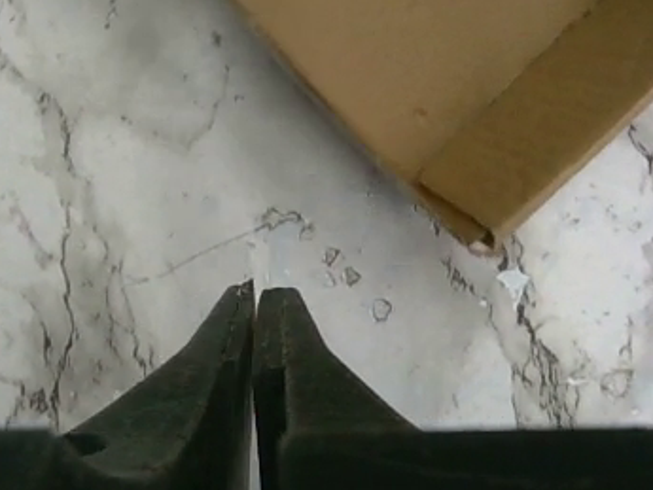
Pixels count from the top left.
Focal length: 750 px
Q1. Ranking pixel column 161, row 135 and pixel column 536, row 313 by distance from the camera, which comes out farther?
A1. Pixel column 536, row 313.

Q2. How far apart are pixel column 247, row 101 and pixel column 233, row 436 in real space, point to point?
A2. 10.8 cm.

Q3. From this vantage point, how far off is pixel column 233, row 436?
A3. 8.9 cm.

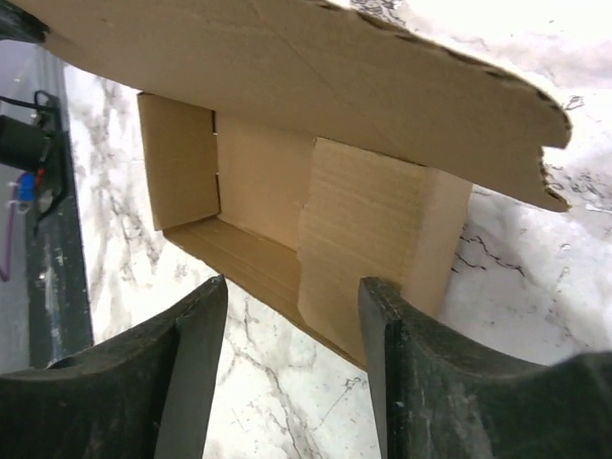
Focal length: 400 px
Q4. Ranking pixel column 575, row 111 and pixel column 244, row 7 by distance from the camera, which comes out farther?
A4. Pixel column 575, row 111.

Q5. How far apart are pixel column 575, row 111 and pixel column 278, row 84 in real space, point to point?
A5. 14.9 cm.

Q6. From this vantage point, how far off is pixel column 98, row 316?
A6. 39.3 cm.

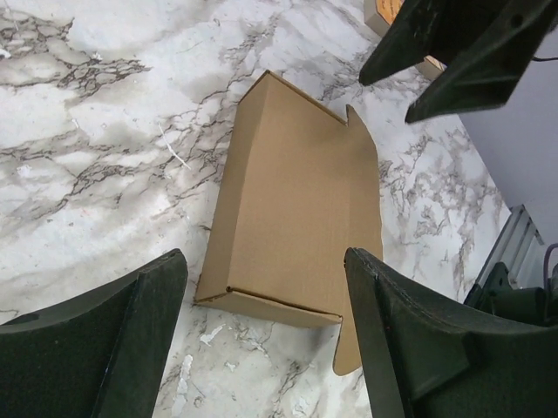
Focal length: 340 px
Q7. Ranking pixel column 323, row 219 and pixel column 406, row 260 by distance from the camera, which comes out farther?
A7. Pixel column 406, row 260.

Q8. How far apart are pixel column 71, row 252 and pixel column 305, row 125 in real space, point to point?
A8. 18.9 cm.

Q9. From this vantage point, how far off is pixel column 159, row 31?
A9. 28.6 cm.

